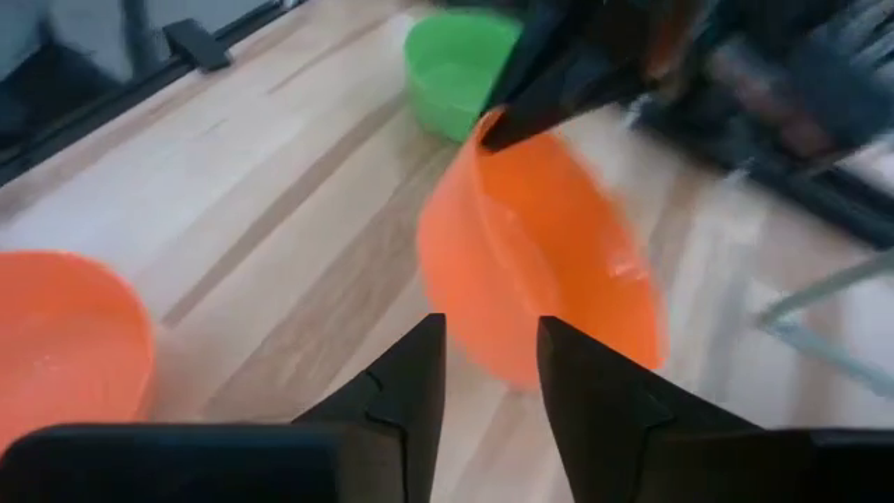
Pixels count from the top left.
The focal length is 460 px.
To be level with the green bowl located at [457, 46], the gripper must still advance 33.5 cm.
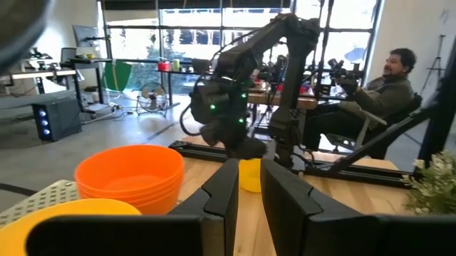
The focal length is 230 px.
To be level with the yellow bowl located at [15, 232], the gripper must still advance 3.2 cm.
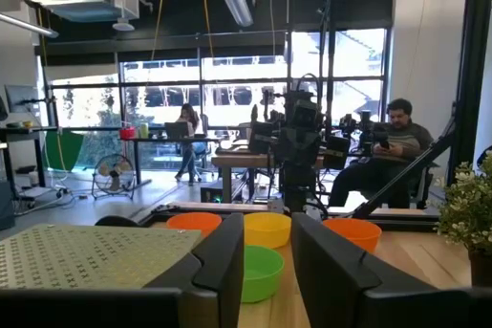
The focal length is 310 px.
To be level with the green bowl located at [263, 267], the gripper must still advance 34.2 cm.
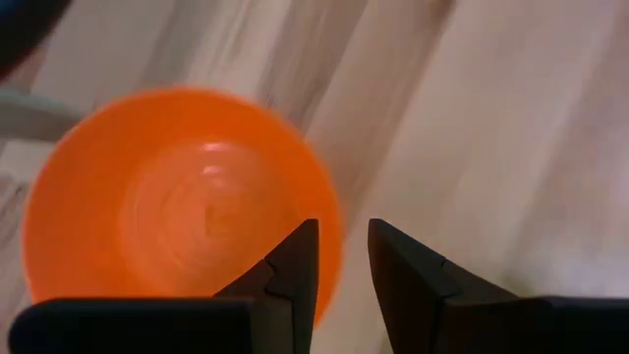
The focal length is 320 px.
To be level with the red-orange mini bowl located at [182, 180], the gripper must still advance 5.4 cm.
